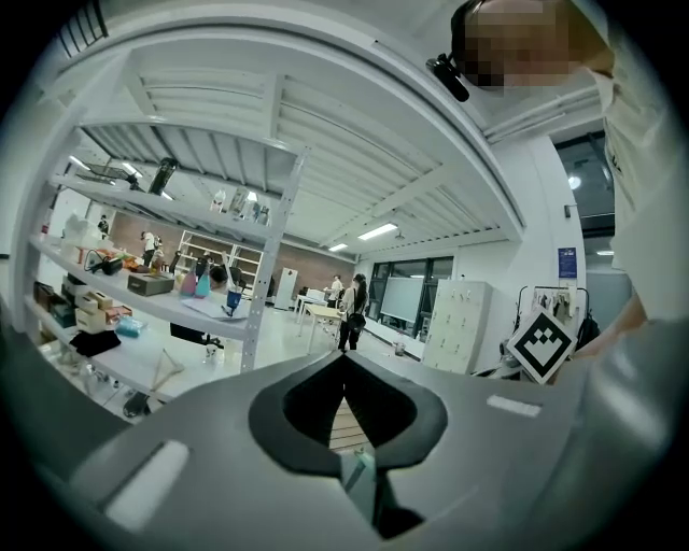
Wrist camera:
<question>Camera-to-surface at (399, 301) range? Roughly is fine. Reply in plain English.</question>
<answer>About 4.6 meters from the camera.</answer>
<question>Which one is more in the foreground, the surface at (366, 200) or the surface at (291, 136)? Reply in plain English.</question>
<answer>The surface at (291, 136) is nearer the lens.</answer>
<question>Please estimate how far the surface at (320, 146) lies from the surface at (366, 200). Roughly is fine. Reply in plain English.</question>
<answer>I get 1.3 meters.</answer>
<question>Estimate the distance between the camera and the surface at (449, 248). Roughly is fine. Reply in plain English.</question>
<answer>3.3 meters, roughly.</answer>
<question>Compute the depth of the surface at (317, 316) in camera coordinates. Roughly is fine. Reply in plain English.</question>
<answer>That's 2.7 meters.</answer>
